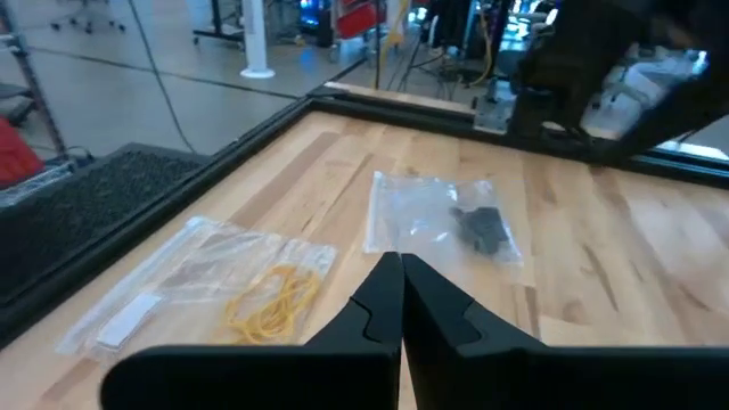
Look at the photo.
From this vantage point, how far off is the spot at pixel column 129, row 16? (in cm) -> approximately 424.1 centimetres
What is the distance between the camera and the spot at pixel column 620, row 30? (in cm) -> approximately 19.8 centimetres
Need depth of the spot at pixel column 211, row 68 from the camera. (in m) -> approximately 3.323 metres
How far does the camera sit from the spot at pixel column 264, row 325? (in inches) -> approximately 10.9 inches
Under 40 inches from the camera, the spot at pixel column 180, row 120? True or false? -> false
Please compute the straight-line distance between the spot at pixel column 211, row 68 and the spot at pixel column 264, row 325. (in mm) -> approximately 3592 millimetres
